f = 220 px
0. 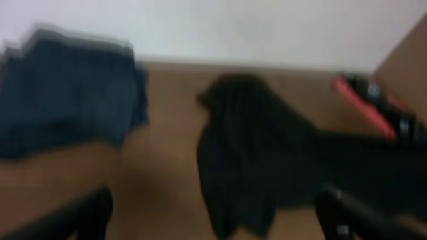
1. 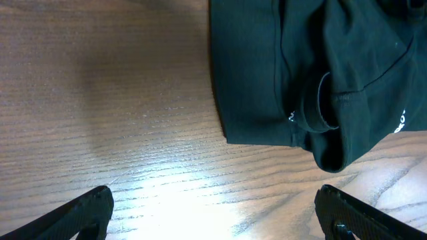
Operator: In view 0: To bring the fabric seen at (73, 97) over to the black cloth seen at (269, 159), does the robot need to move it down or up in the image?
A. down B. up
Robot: A. down
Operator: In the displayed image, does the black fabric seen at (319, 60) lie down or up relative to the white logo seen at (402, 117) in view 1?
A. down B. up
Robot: B. up
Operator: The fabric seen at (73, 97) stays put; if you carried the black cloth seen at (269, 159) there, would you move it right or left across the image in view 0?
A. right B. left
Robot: B. left
